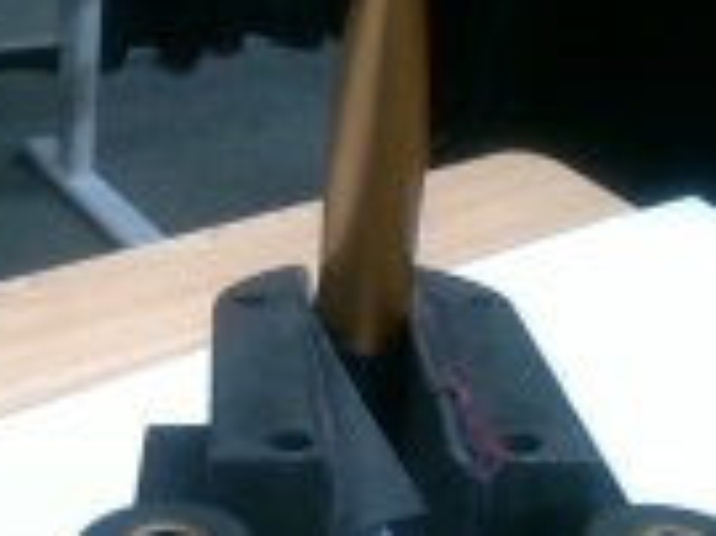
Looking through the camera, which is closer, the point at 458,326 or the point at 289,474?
the point at 289,474

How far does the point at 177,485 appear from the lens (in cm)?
8.6

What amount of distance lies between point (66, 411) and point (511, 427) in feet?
1.02

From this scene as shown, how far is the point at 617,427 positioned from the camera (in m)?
0.43

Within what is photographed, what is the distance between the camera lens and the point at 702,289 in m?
0.52

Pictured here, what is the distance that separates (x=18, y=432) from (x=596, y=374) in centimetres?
22.1

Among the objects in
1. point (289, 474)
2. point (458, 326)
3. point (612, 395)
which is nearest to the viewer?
point (289, 474)

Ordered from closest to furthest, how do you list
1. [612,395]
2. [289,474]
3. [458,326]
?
[289,474] → [458,326] → [612,395]

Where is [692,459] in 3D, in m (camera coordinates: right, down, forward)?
(0.117, 0.068, 0.419)

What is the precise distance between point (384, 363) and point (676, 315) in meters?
0.41

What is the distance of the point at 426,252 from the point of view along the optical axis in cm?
53.8

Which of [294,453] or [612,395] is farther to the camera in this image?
[612,395]

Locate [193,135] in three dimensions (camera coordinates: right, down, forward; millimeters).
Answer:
(-323, -256, 2230)

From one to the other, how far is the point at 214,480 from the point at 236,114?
2305 millimetres

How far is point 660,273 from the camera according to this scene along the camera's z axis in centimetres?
53.0

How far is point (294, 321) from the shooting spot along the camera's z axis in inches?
4.17

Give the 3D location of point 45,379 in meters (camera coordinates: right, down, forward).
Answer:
(-0.115, 0.041, 0.413)

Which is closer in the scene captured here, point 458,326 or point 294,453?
point 294,453

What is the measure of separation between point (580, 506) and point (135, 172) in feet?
6.65

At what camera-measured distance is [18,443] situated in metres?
0.36

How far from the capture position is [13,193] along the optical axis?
1.87m

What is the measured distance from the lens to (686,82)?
1459 mm
